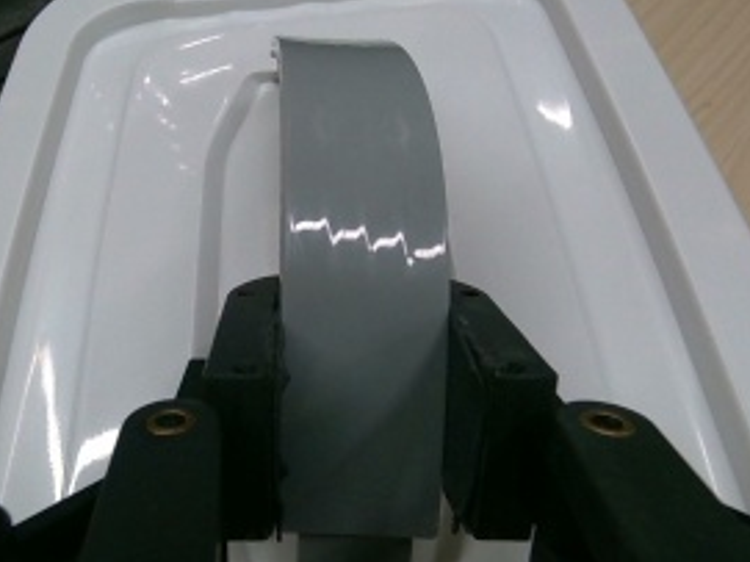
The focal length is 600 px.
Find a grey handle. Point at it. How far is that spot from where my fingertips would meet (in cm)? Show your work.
Where the fingertips would meet: at (353, 339), depth: about 11.4 cm
Grey handle: at (358, 300), depth: about 9.2 cm
Forward = object depth - fingertip depth = 9.2 - 11.4 = -2.2 cm
Right of the fingertips: about -0.1 cm
Down from the fingertips: about -0.7 cm
Distance = sqrt(forward^2 + right^2 + down^2) = sqrt((-2.2)^2 + (-0.1)^2 + (-0.7)^2) = 2.3 cm
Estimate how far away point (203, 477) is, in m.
0.062
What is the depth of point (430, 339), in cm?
9.2
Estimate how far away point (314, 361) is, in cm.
9.2
